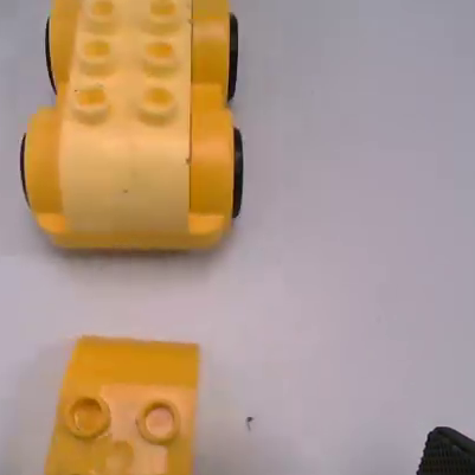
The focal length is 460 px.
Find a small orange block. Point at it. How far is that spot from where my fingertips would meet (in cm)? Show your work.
Where the fingertips would meet: pixel (200, 456), depth ≈ 9.5 cm
Small orange block: pixel (119, 462), depth ≈ 9.8 cm
Forward = object depth - fingertip depth = 9.8 - 9.5 = 0.3 cm
Right of the fingertips ≈ -1.7 cm
Down from the fingertips ≈ 0.2 cm
Total distance = √(forward² + right² + down²) = √(0.3² + (-1.7)² + 0.2²) = 1.7 cm
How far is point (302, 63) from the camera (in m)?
0.18
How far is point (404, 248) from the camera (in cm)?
14.6
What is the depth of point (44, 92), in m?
0.17
